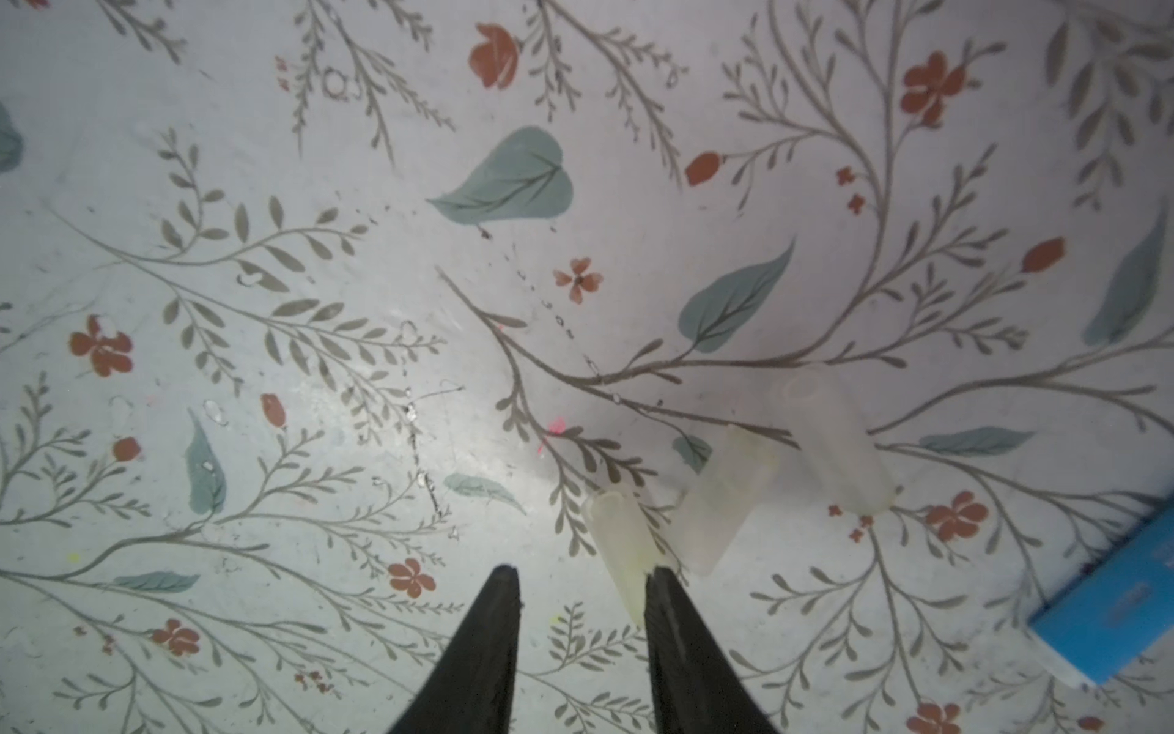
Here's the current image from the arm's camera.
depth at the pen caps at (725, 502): 12.1 centimetres
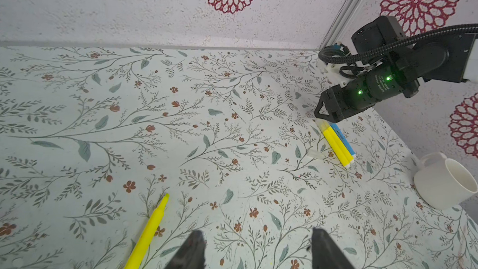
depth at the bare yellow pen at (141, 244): 27.3 centimetres
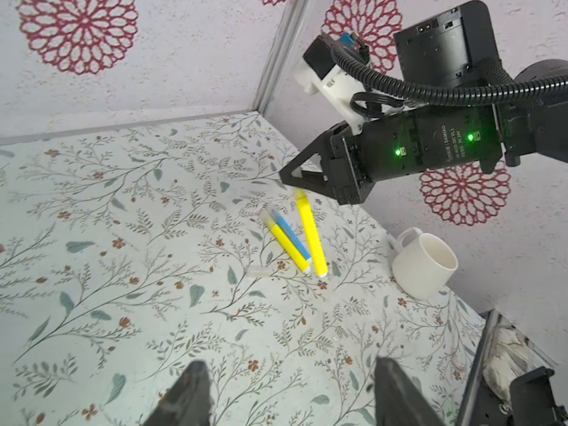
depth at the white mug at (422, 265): 59.5 centimetres
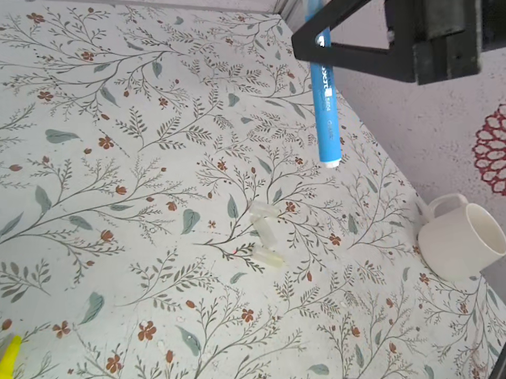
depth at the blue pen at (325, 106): 22.7 centimetres
